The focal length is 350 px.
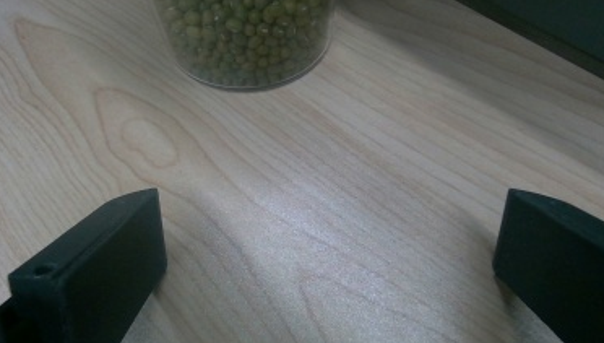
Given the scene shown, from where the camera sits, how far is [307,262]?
90 millimetres

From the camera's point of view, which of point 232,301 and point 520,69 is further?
point 520,69

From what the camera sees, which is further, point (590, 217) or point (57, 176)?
point (57, 176)

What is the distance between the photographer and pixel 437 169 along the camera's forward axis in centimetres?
10.3

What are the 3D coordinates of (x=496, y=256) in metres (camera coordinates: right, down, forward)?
(0.048, 0.021, 0.087)

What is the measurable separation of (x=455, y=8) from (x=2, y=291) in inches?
6.75

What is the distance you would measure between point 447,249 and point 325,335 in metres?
0.04

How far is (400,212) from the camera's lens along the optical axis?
0.10 metres

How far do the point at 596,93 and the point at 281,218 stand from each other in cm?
11.2

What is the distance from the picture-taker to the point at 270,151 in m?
0.11

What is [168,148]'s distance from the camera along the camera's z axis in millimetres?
107

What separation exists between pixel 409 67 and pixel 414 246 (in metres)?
0.06

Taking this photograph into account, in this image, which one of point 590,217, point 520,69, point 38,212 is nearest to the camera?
point 590,217

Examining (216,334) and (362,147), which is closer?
(216,334)

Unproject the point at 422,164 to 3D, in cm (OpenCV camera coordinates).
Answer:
(3.5, -0.2, 10.4)

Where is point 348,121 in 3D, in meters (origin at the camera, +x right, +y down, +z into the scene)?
(0.014, -0.016, 0.112)

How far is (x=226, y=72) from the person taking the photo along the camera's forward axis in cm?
11.1

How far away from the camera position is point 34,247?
9.1 cm

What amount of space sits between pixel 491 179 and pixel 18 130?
0.477 feet

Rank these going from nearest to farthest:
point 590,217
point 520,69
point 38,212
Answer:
point 590,217
point 38,212
point 520,69

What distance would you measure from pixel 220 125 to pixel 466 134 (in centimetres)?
7.7

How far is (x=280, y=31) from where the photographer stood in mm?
103

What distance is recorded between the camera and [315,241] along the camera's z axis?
0.304 ft
